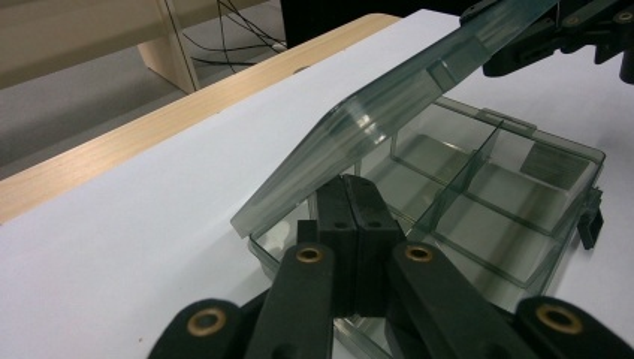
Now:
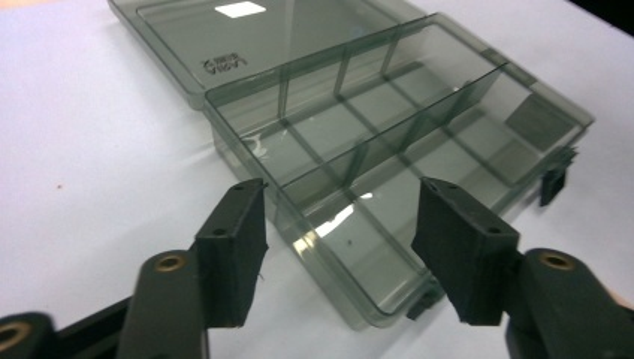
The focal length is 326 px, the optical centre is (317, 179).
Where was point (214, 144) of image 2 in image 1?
[262, 266]
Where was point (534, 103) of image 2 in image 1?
[541, 149]
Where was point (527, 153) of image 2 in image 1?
[553, 194]
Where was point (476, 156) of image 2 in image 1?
[504, 212]
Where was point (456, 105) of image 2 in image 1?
[470, 169]
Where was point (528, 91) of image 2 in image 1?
[531, 141]
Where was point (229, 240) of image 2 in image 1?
on the gripper
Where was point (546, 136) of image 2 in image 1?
[566, 176]
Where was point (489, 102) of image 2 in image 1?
[499, 155]
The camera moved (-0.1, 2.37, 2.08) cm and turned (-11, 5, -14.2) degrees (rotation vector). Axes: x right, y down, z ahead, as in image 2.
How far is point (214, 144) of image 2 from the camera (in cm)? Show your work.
In image 1: (262, 266)
Lens distortion: small
Corrected for the turn = (262, 266) rotated by (11, -5, 14.2) degrees = (222, 184)
Parallax in y = 184 − 144 = 40 px
Pixels from centre = 184 − 179 = 5 px
Depth = (focal length × move down − pixels from centre × move ahead) / parallax = (326 × 2.37 − 5 × 2.08) / 40 = (772.62 − 10.4) / 40 = 762.22 / 40 = 19.1 cm
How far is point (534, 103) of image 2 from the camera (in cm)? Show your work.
In image 1: (541, 149)
Lens distortion: small
Corrected for the turn = (541, 149) rotated by (11, -5, 14.2) degrees = (513, 140)
Parallax in y = 140 − 103 = 37 px
Pixels from centre = 140 − 179 = -39 px
Depth = (focal length × move down − pixels from centre × move ahead) / parallax = (326 × 2.37 − (-39) × 2.08) / 37 = (772.62 − (-81.12)) / 37 = 853.74 / 37 = 23.1 cm
